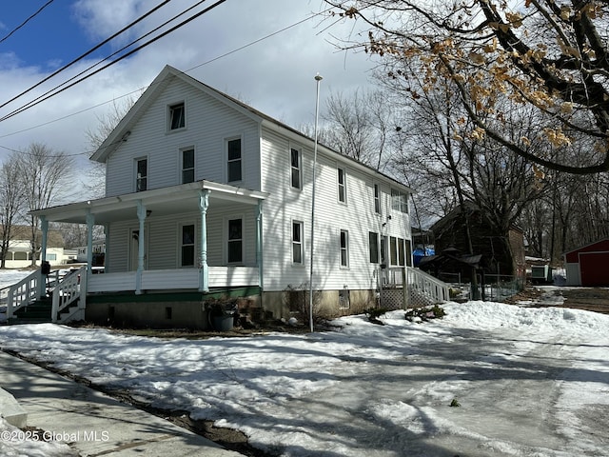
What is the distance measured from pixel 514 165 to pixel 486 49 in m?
25.2

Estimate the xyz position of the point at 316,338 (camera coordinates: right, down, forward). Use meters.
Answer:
(0.30, 2.79, 11.95)

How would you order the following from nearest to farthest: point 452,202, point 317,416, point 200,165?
point 317,416
point 200,165
point 452,202

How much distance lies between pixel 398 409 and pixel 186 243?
1255cm

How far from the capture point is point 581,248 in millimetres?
40656

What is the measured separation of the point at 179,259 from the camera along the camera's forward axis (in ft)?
56.2

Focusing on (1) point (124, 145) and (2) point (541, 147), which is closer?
(1) point (124, 145)

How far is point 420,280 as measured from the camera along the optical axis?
2092cm

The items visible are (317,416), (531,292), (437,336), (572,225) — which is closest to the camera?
(317,416)

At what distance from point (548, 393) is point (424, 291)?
1389cm

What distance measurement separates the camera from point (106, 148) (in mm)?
19562

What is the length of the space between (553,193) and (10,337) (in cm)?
3355

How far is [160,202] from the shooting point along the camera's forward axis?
14594mm

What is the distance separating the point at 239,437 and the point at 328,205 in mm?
14673

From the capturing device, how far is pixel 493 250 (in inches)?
1479

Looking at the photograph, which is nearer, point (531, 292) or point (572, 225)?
point (531, 292)

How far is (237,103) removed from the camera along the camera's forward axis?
16.2m

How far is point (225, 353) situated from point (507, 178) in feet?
85.6

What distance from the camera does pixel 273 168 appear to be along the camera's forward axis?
16516 millimetres

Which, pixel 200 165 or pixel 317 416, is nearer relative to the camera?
pixel 317 416

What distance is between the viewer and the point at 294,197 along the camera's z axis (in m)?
17.5

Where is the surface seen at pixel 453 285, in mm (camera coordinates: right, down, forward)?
(9149, 3478, 28906)

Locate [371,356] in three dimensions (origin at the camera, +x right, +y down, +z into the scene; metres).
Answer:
(1.44, 2.75, 10.11)
